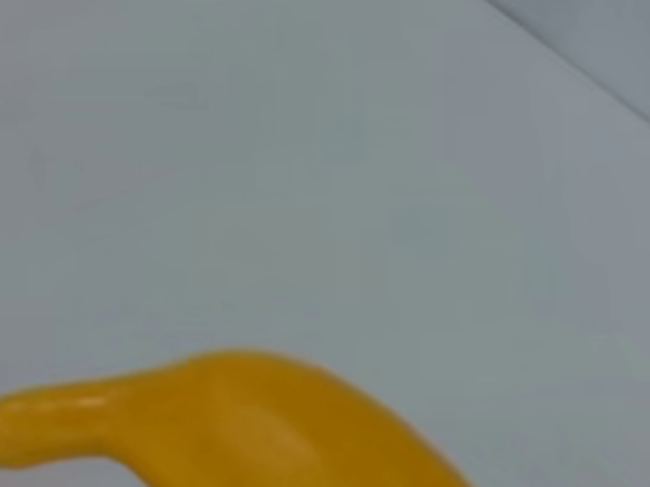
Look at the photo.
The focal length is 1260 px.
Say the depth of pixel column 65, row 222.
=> Approximately 48.8 centimeters.
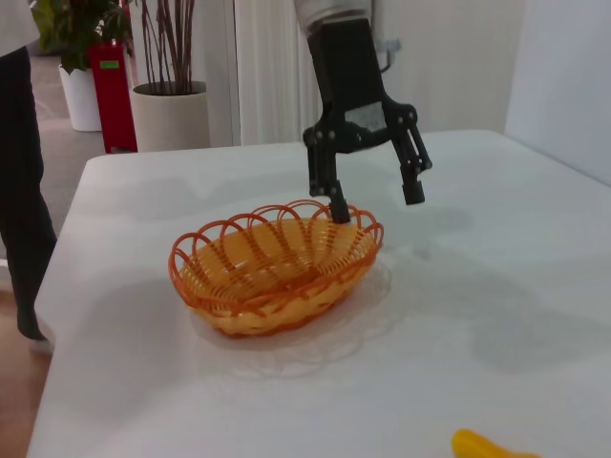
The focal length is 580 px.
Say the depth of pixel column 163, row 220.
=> Approximately 59.3 centimeters.
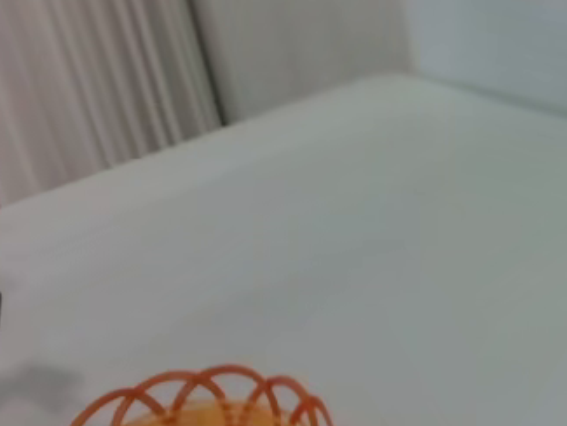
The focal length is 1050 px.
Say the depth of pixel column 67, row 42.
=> Approximately 178.9 centimeters.
